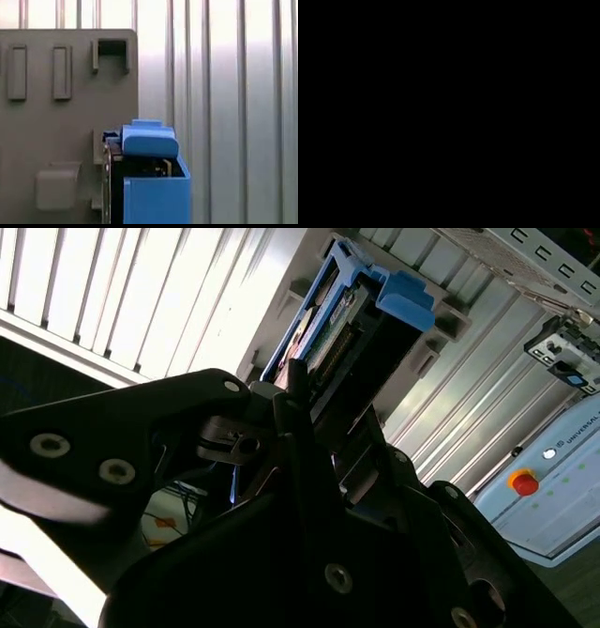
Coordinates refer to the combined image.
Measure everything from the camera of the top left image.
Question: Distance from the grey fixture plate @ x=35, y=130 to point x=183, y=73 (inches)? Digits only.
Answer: 6.7

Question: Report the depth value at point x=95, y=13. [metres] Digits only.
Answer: 0.462

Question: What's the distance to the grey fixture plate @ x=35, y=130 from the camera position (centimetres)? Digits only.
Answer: 44.5

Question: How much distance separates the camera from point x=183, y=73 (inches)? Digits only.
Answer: 18.7

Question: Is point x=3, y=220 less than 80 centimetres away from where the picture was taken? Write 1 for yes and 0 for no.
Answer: 1

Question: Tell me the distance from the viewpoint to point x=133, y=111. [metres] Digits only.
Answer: 0.461

